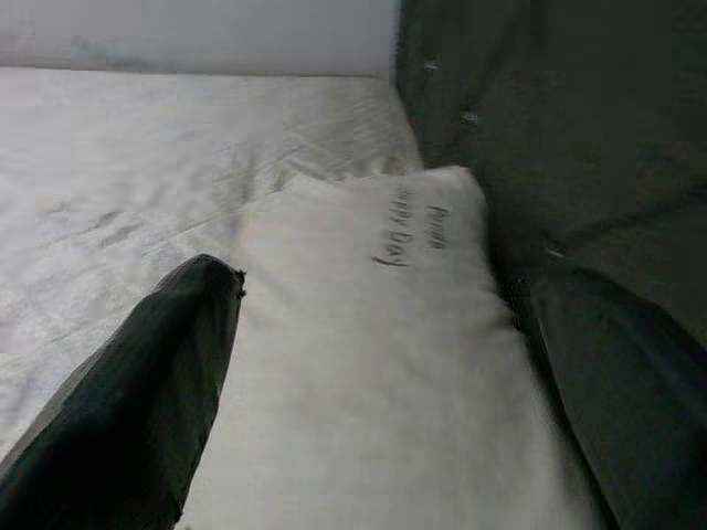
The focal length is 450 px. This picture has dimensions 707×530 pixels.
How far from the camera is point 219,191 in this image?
78.4cm

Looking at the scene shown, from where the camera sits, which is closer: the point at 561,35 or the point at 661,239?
the point at 661,239

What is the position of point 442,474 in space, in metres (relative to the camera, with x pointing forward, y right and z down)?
(0.264, 0.052, 0.126)

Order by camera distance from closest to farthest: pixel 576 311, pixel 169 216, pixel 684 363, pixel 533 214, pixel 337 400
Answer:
pixel 684 363, pixel 576 311, pixel 337 400, pixel 533 214, pixel 169 216

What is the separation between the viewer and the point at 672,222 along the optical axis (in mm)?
280

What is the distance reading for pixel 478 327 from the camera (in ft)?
1.160

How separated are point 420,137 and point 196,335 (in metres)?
0.880

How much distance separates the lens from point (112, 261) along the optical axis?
0.644 metres

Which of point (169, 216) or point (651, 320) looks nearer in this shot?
point (651, 320)

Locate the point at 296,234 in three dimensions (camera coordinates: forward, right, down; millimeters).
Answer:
(456, -58, -26)

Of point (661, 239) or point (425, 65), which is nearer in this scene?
point (661, 239)

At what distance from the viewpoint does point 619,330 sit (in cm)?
7.4

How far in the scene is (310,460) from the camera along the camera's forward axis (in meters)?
0.277

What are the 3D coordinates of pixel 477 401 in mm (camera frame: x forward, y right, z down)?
(300, 82, 94)

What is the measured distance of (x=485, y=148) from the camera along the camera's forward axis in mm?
567

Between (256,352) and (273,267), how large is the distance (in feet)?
0.316

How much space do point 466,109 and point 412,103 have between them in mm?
356

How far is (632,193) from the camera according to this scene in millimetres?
313

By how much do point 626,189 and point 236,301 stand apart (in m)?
0.315

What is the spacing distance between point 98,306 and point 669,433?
0.639 metres

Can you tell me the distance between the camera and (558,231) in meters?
0.408

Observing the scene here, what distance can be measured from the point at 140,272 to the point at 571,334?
0.641m

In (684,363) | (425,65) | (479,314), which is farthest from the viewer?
(425,65)
